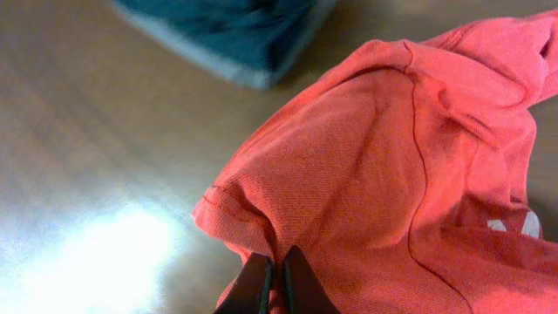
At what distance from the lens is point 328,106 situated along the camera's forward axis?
0.160 meters

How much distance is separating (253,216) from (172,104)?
0.757 ft

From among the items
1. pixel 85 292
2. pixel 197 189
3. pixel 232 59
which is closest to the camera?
pixel 232 59

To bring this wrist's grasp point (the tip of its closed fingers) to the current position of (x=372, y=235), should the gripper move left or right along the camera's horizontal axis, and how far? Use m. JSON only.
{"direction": "right", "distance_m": 0.056}

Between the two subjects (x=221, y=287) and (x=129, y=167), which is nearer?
(x=221, y=287)

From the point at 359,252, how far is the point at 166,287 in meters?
0.190

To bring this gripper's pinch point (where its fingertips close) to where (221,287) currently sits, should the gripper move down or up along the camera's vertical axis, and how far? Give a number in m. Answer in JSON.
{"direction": "down", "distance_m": 0.077}

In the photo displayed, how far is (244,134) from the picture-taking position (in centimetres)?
25.9

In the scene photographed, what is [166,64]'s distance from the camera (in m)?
0.307

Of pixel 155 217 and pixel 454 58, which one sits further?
pixel 155 217

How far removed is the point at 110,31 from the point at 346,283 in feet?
1.268

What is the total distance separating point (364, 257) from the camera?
16.0 cm

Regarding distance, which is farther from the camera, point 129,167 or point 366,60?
point 129,167

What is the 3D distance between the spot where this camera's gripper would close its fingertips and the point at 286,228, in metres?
0.011

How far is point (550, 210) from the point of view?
17.3 centimetres

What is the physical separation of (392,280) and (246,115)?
0.176 m

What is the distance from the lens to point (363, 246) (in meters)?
0.162

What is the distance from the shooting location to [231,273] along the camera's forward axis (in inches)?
9.42

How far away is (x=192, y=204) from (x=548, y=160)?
0.270 metres

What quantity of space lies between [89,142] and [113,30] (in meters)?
0.143

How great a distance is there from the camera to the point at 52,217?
0.329m

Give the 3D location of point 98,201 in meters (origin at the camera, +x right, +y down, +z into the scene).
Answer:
(-0.194, 0.050, 0.307)

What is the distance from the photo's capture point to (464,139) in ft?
0.595

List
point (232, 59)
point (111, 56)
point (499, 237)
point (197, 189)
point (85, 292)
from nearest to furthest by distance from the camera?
point (499, 237), point (232, 59), point (197, 189), point (85, 292), point (111, 56)

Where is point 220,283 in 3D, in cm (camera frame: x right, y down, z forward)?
(-4.8, 11.0, 24.2)

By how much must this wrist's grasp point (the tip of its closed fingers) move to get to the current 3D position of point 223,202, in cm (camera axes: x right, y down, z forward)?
(-1.9, -1.8, 0.6)

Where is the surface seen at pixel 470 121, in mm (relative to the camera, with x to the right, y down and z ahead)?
(122, -22, 177)
